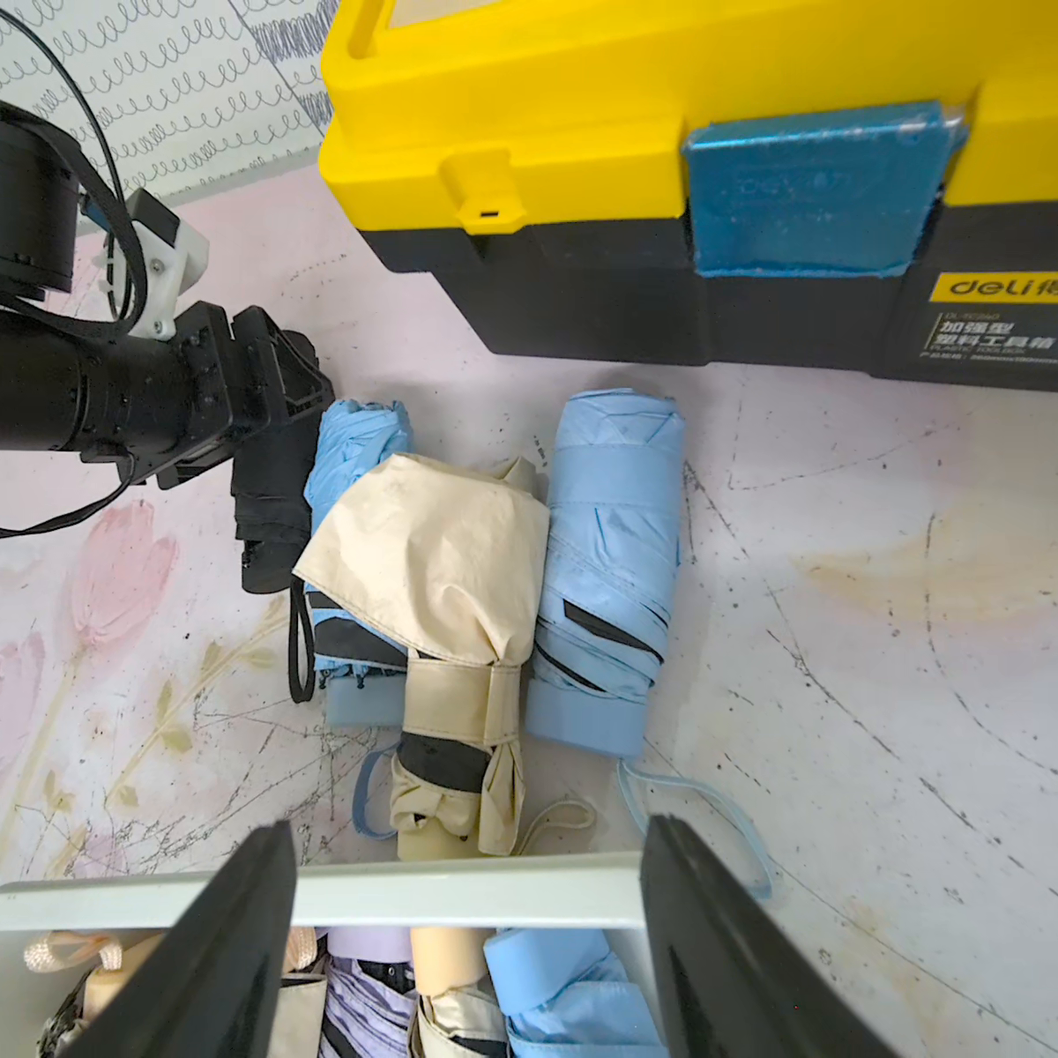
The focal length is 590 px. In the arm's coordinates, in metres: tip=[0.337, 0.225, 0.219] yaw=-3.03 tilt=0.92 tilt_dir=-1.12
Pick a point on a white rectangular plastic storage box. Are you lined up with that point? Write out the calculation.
White rectangular plastic storage box: pixel (448, 888)
Going straight down, the gripper lands at: (641, 805)
Offset right in the picture ~ -0.030 m
Offset up in the picture ~ -0.015 m
Picture right, in the arm's axes = (cos(yaw), sin(yaw)) = (cos(-3.03), sin(-3.03)) = (-0.994, -0.111)
Picture up, in the arm's axes = (-sin(yaw), cos(yaw)) = (0.111, -0.994)
Move = offset right * picture right + offset up * picture up = -0.030 * (-0.994, -0.111) + (-0.015) * (0.111, -0.994) = (0.028, 0.018) m
Goal = tip + move = (0.337, 0.225) + (0.028, 0.018) = (0.365, 0.243) m
Distance to move = sqrt(0.028**2 + 0.018**2) = 0.033 m
Lined up (within 0.02 m)? 0.033 >= 0.02, so no
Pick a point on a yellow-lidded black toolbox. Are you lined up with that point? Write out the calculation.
Yellow-lidded black toolbox: pixel (723, 109)
Going straight down, the gripper lands at: (641, 805)
Offset right in the picture ~ 0.063 m
Offset up in the picture ~ 0.174 m
Picture right, in the arm's axes = (cos(yaw), sin(yaw)) = (cos(-3.03), sin(-3.03)) = (-0.994, -0.111)
Picture up, in the arm's axes = (-sin(yaw), cos(yaw)) = (0.111, -0.994)
Move = offset right * picture right + offset up * picture up = 0.063 * (-0.994, -0.111) + 0.174 * (0.111, -0.994) = (-0.043, -0.180) m
Goal = tip + move = (0.337, 0.225) + (-0.043, -0.180) = (0.294, 0.045) m
Distance to move = sqrt((-0.043)**2 + (-0.180)**2) = 0.185 m
Lined up (within 0.02 m)? 0.185 >= 0.02, so no
